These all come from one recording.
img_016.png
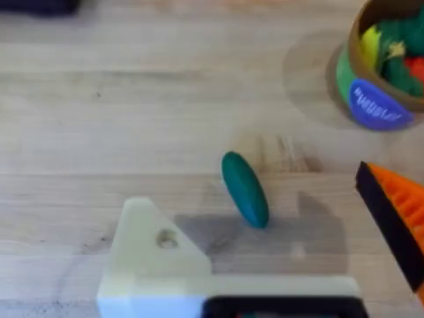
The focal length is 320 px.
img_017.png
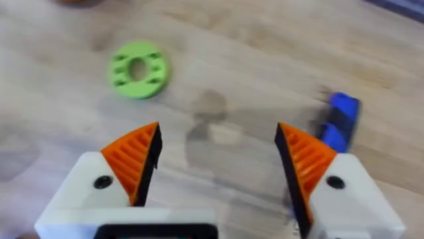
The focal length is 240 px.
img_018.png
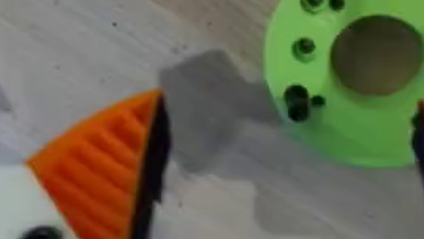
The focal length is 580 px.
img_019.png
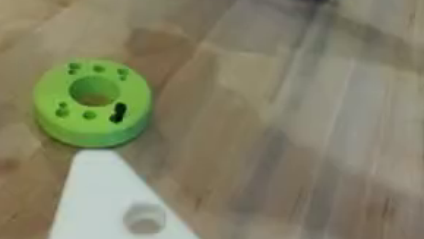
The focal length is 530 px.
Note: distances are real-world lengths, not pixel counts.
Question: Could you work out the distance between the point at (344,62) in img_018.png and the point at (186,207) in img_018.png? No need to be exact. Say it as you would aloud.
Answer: four inches

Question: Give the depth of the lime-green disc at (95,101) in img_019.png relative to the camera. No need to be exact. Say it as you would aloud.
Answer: seventeen inches

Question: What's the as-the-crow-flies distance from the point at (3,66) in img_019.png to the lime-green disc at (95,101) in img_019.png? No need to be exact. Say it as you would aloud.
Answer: three inches

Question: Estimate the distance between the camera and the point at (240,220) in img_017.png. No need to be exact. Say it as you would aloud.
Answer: sixteen inches

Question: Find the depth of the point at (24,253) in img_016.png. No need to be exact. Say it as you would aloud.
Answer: fourteen inches

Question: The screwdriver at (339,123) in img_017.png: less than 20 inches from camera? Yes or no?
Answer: yes

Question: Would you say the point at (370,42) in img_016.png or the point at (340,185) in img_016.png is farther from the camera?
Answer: the point at (340,185) in img_016.png

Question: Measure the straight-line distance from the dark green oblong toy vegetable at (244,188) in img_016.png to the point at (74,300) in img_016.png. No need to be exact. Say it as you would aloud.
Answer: eight inches

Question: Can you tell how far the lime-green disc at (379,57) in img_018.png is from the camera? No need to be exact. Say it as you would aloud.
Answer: nine inches

